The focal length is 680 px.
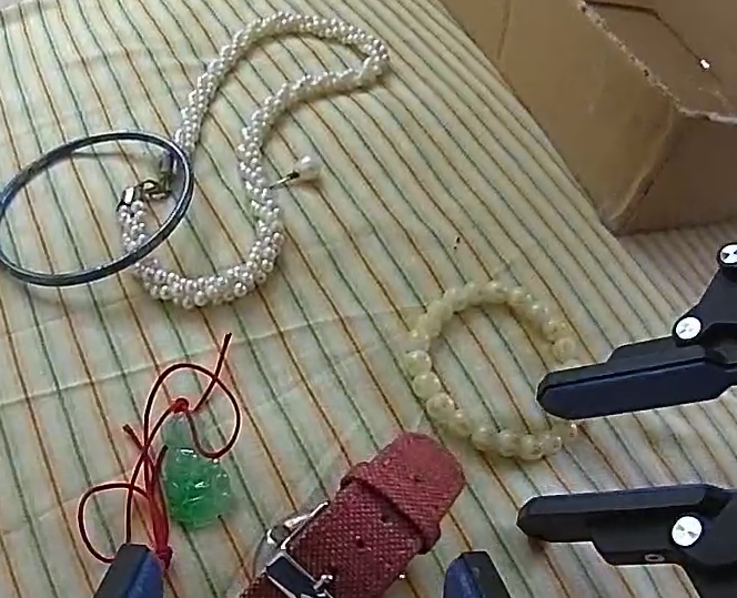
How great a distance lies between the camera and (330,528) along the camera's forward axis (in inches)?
4.56

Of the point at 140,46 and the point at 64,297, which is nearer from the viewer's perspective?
the point at 64,297

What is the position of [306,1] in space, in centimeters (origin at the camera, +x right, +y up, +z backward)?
(-2.7, 14.6, -31.2)

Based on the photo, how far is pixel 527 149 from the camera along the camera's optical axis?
0.890 feet

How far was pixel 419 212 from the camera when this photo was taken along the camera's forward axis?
0.237 metres

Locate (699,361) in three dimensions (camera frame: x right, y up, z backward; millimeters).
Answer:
(86, -14, -162)

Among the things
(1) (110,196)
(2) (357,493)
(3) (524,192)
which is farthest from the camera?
(3) (524,192)

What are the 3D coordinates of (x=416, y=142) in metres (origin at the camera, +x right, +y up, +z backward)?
(0.019, 0.060, -0.258)

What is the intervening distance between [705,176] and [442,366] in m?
0.129

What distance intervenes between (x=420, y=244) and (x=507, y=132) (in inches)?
3.18

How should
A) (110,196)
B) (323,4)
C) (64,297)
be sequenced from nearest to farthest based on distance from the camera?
(64,297), (110,196), (323,4)

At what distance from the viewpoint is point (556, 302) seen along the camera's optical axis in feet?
0.742

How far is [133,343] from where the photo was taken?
0.187m

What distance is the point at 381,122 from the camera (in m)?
0.262

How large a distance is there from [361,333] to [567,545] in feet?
0.282

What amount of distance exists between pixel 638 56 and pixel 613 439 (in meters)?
0.238

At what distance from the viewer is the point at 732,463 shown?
7.98 inches

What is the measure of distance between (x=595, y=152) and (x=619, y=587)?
156 millimetres

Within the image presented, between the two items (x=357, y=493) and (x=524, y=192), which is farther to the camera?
(x=524, y=192)

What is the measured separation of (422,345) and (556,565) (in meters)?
0.075

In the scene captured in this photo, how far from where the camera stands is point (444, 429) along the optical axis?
190 mm

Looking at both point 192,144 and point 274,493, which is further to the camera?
point 192,144

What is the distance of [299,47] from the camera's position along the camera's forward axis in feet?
0.945
